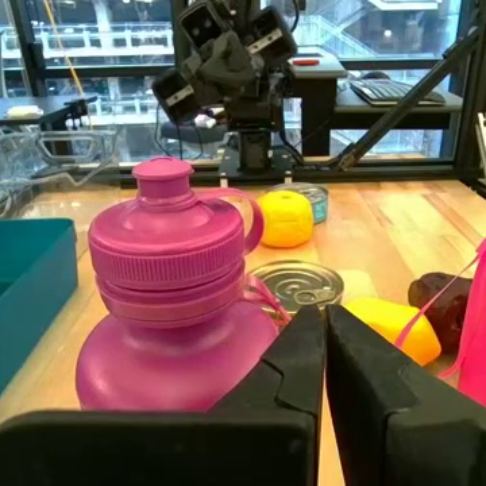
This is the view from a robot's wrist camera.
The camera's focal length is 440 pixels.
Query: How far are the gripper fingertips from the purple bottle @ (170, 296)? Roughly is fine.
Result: 4 cm
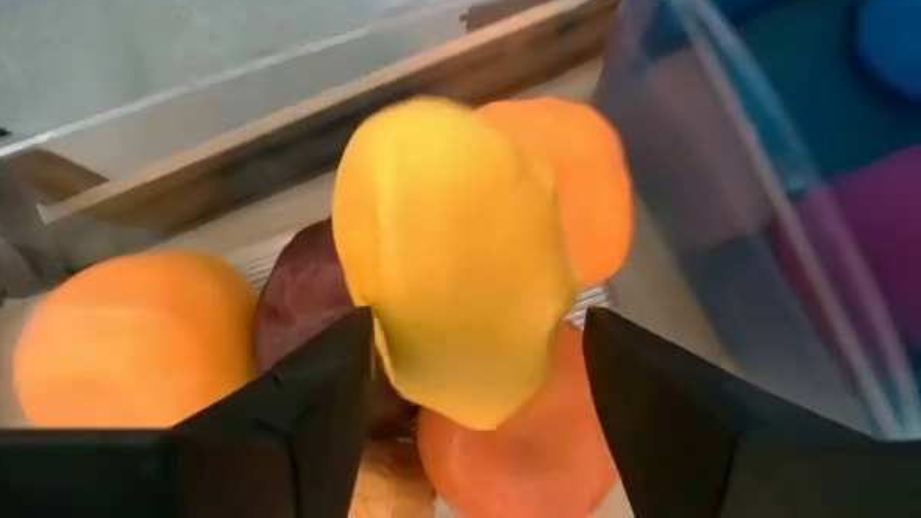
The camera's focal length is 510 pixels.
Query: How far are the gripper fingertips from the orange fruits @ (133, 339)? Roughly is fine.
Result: 11 cm
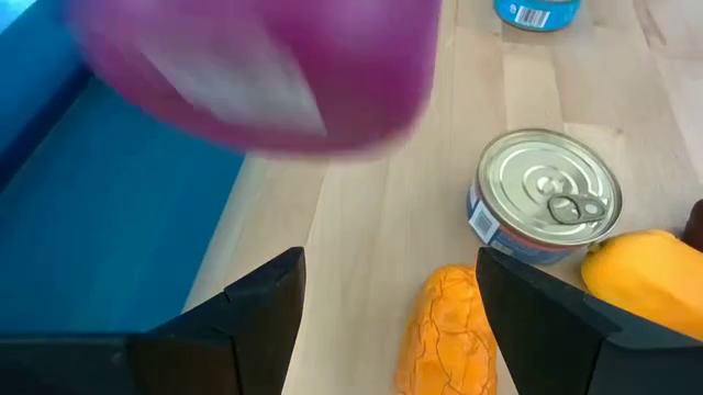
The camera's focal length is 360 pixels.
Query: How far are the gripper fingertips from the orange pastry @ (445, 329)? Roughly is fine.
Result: 9 cm
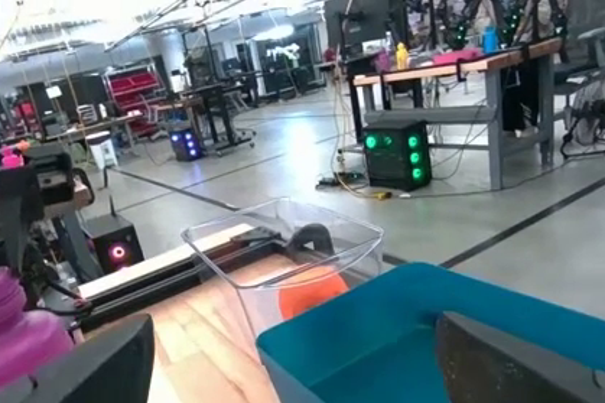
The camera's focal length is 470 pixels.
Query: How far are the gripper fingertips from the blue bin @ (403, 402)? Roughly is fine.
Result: 30 cm
